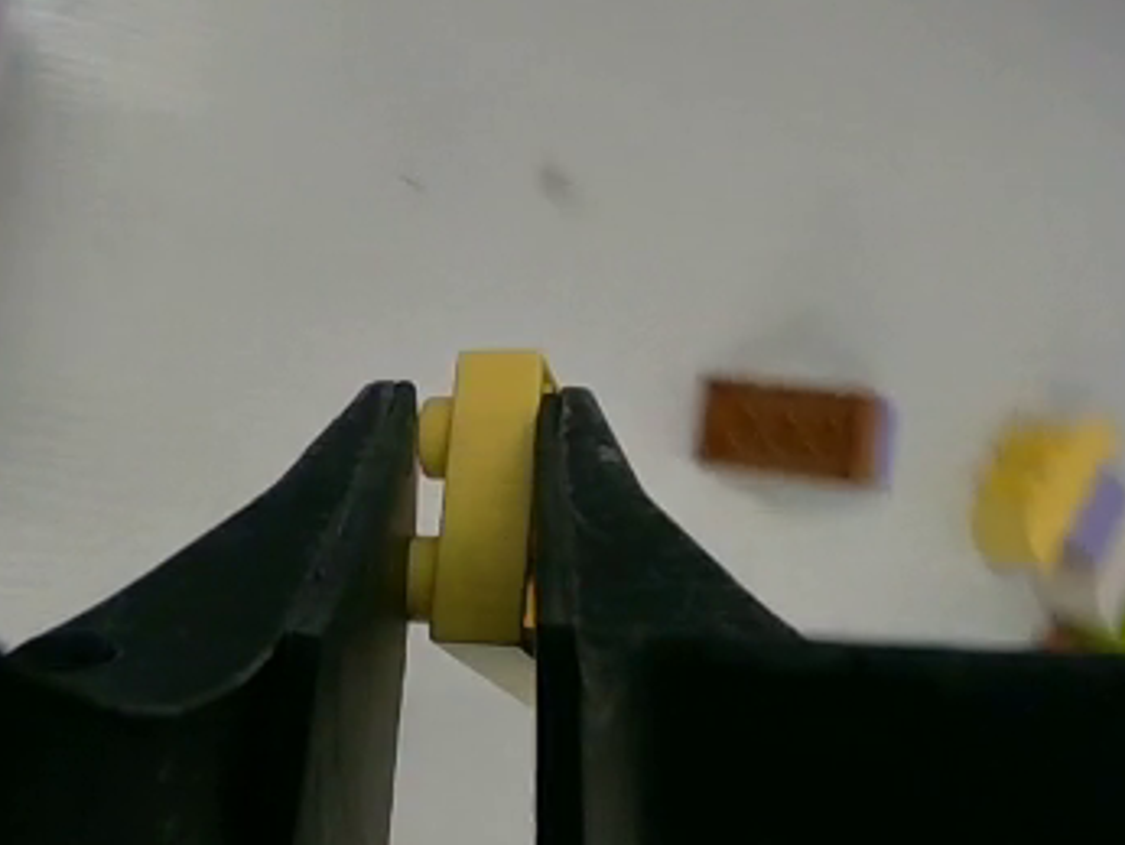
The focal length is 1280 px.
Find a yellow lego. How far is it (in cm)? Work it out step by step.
Location: (1038, 476)
Endpoints: (993, 563), (1071, 421)
Apparent span = √((1071 − 993)² + (563 − 421)²) = 162 px
Physical span ≈ 6.1 cm
Distance from the camera = focal length × physical span / apparent span = 1280 × 6.1 / 162 = 48.2 cm
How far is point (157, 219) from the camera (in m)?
0.382
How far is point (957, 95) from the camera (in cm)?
49.9
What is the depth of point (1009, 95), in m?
0.509
